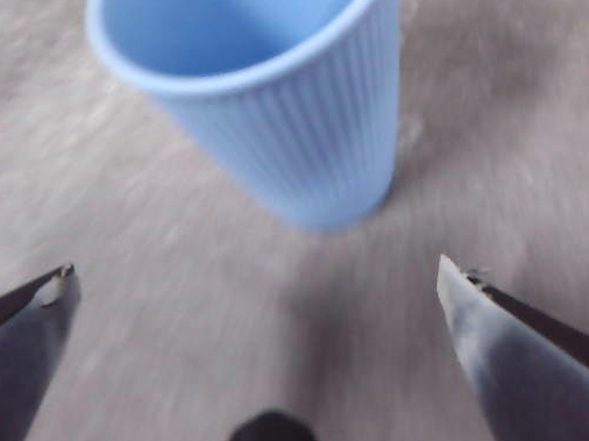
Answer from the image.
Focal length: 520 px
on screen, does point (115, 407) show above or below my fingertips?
Below
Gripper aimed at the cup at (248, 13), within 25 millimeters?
No
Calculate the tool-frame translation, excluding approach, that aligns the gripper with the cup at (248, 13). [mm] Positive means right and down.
(-5, -60)
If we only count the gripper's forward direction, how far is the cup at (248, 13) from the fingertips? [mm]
76
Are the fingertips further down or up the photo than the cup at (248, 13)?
Down
